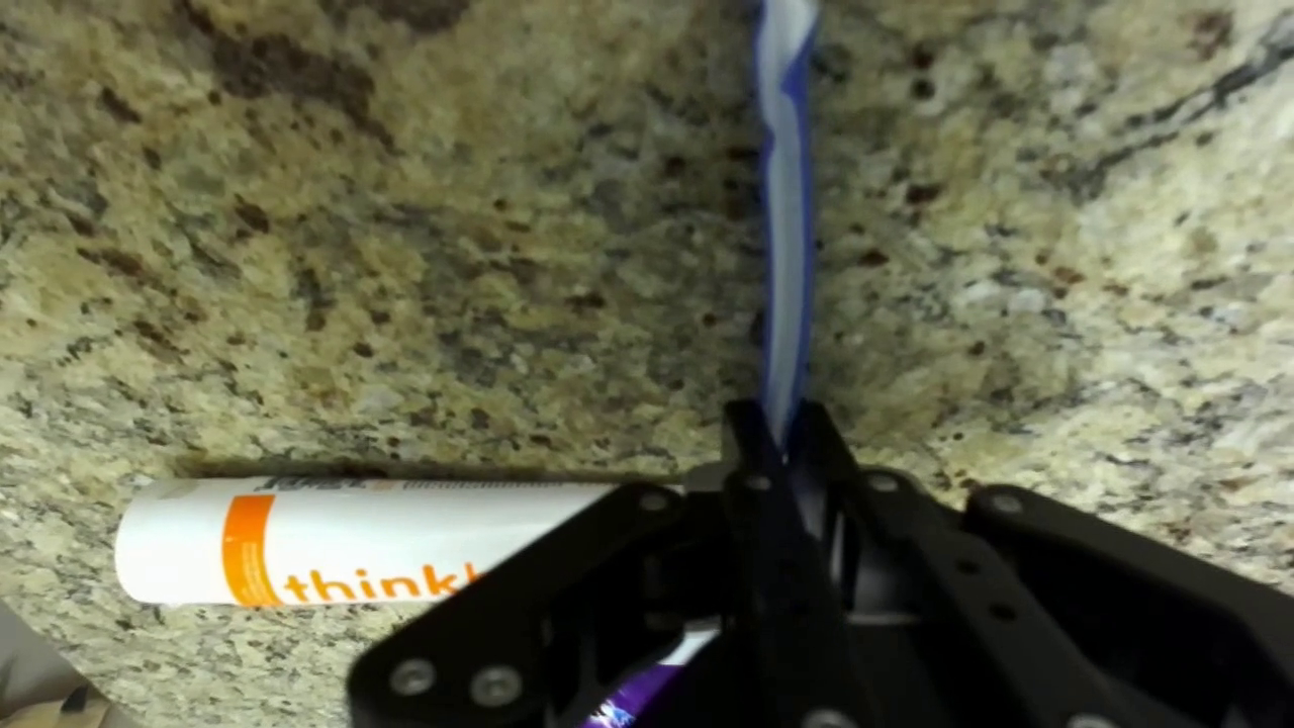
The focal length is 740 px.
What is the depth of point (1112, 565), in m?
0.104
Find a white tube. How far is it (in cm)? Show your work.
Location: (254, 542)
Edges: (364, 480), (364, 602)
Apparent span = 602 − 480 = 122 px
Actual span ≈ 3.2 cm
Depth = focal length × actual span ÷ apparent span = 740 × 3.2 ÷ 122 = 19.4 cm
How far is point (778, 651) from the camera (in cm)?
7.9
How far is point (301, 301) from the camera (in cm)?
16.5
